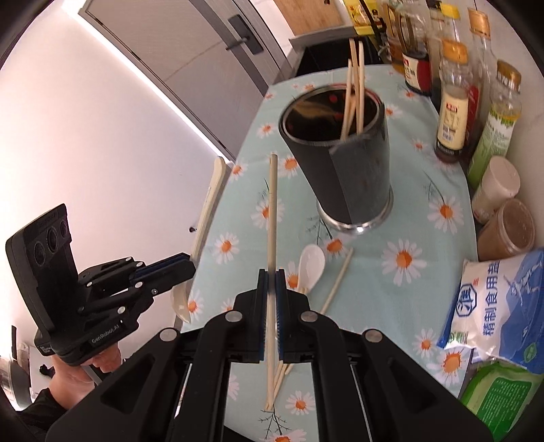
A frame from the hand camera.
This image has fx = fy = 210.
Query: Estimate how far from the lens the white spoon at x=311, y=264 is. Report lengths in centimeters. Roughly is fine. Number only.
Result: 28
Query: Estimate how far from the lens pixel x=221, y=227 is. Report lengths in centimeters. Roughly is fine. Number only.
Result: 40
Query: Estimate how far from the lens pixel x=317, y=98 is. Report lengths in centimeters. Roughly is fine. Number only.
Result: 21
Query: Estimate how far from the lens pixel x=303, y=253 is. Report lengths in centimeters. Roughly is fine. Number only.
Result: 28
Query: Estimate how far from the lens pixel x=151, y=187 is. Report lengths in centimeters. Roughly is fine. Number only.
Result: 130
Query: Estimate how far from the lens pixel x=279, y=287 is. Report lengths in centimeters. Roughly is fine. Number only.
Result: 10
